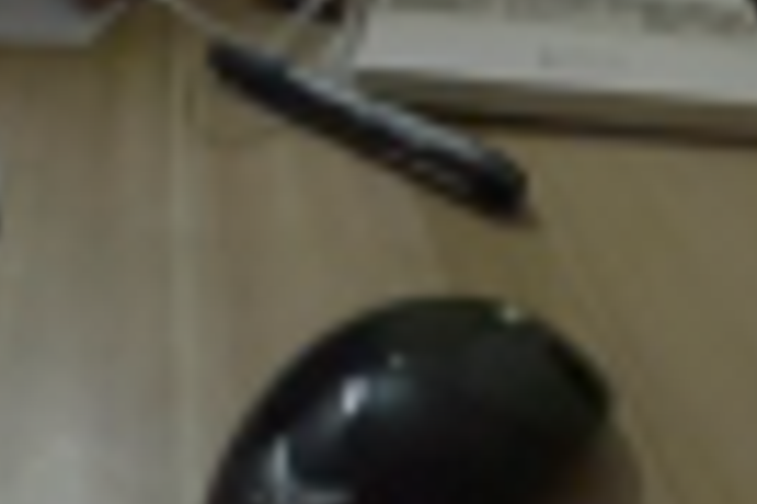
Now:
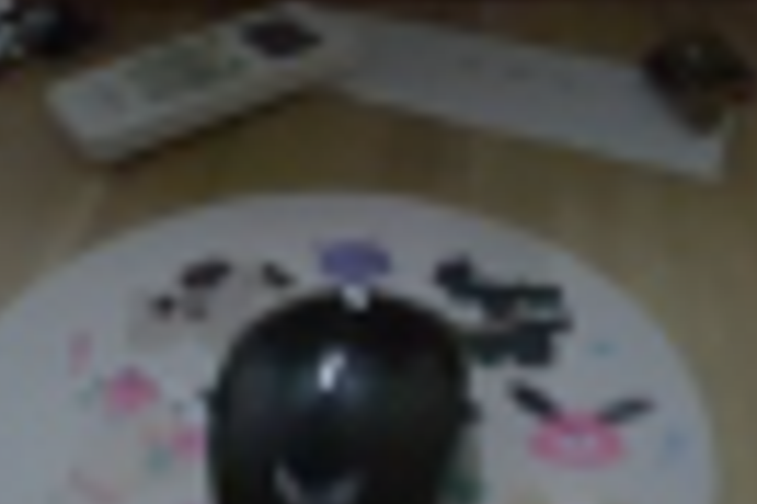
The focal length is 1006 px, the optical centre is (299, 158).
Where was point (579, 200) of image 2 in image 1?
out of view
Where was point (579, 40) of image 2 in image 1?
out of view
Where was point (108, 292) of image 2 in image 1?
out of view
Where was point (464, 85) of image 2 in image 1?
out of view
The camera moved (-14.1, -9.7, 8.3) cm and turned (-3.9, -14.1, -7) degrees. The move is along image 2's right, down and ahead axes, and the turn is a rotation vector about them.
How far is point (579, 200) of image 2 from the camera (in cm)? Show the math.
Match in image 1: out of view, so can't triangulate
Estimated depth ≈ 37.5 cm
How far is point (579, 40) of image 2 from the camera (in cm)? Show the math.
Match in image 1: out of view, so can't triangulate
Estimated depth ≈ 48.2 cm
